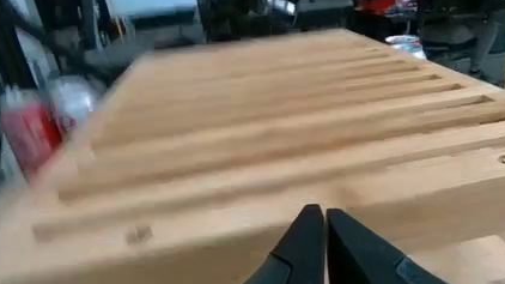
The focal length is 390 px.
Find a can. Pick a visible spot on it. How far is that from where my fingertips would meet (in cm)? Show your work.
Where the fingertips would meet: at (333, 220), depth ≈ 10.9 cm
Can: at (29, 126), depth ≈ 50.7 cm
Ahead = object depth - fingertip depth = 50.7 - 10.9 = 39.8 cm
Right of the fingertips ≈ -36.2 cm
Down from the fingertips ≈ -5.5 cm
Straight-line distance = sqrt(ahead^2 + right^2 + down^2) = sqrt(39.8^2 + (-36.2)^2 + (-5.5)^2) = 54.1 cm
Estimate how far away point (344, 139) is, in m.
0.189
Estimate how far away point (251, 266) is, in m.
0.130
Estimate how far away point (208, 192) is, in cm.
14.8
